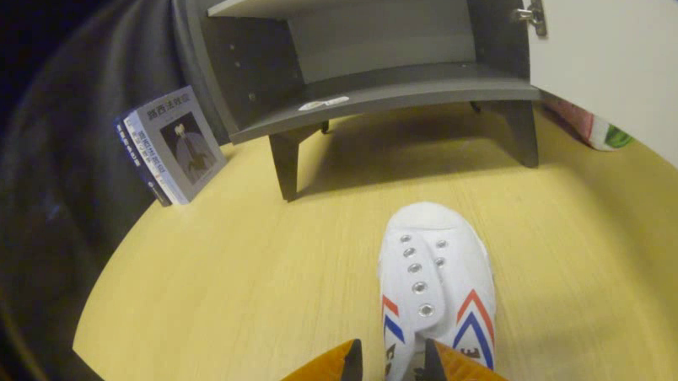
Depth ordering question: the white canvas sneaker at [436, 292] in front of the shoe cabinet at [372, 50] relative to the camera? Reply YES or NO.
Answer:
YES
When you look at this photo, can you tell me which of the two, pixel [288, 61] or pixel [246, 340], is positioned farther away from the camera that took it?
Answer:
Pixel [288, 61]
Measure the straight-line distance from the shoe cabinet at [372, 50] to the white canvas sneaker at [436, 292]. Roughly is fine.
Answer:
Roughly 0.46 m
